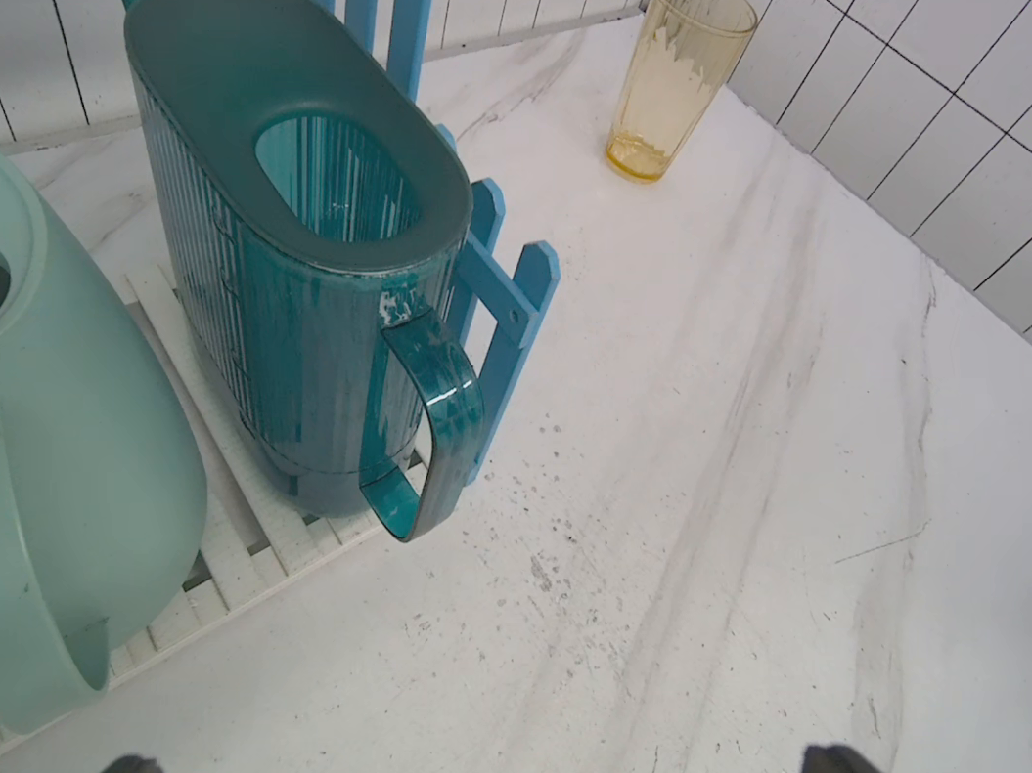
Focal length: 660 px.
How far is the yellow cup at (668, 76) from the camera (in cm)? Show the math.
True span ≈ 7.0 cm
Endpoints: (629, 63), (716, 94)
Apparent span = √((716 − 629)² + (94 − 63)²) = 92 px
Distance from the camera = focal length × true span / apparent span = 660 × 7.0 / 92 = 50.2 cm
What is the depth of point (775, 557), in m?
0.415
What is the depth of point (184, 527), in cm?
28.3
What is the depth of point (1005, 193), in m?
0.610
